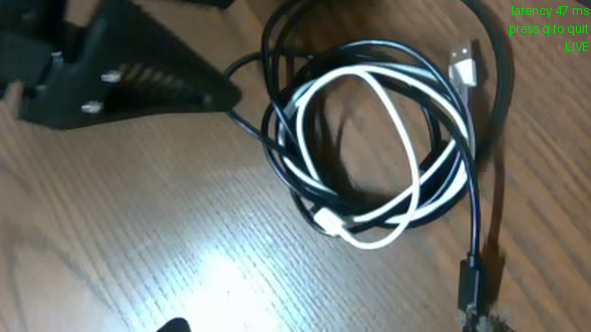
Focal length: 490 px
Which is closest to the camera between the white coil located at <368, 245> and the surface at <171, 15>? The white coil located at <368, 245>.
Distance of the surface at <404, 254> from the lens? Around 272 mm.
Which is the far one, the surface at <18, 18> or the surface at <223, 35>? The surface at <223, 35>.
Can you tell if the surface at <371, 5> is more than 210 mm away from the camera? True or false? True.
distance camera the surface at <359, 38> Around 289 mm.
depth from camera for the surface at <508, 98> Around 261 mm.
